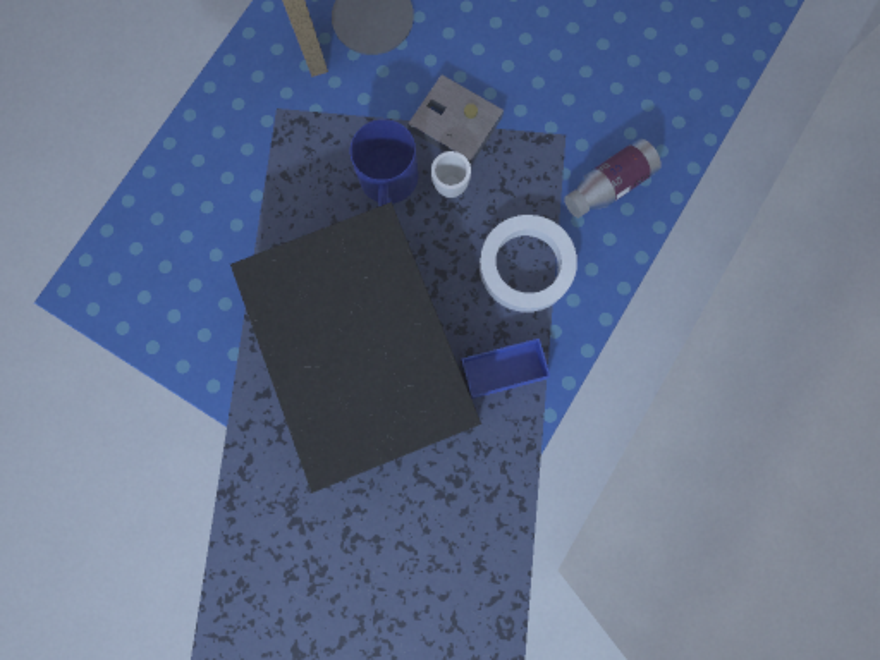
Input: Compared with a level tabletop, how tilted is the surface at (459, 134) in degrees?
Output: 1
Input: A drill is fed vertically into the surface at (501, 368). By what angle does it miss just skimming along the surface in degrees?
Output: 90
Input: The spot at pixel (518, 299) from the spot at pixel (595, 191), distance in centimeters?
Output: 15.2
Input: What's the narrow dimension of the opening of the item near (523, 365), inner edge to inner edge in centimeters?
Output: 4.1
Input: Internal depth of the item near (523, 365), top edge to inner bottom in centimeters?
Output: 3.0
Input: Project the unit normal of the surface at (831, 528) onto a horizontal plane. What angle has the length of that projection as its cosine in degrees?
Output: 0
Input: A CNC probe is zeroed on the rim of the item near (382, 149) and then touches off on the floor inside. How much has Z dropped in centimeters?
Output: 6.6
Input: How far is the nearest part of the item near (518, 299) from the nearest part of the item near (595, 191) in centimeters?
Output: 2.5
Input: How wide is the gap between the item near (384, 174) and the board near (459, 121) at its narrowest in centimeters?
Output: 2.6
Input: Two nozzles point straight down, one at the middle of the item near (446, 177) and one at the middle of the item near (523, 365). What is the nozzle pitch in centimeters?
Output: 23.3
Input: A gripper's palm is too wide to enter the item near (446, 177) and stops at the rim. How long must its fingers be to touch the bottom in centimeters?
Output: 4.4
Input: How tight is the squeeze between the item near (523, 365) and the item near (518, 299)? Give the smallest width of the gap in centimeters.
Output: 3.6
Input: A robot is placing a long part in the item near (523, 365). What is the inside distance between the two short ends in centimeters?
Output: 8.6
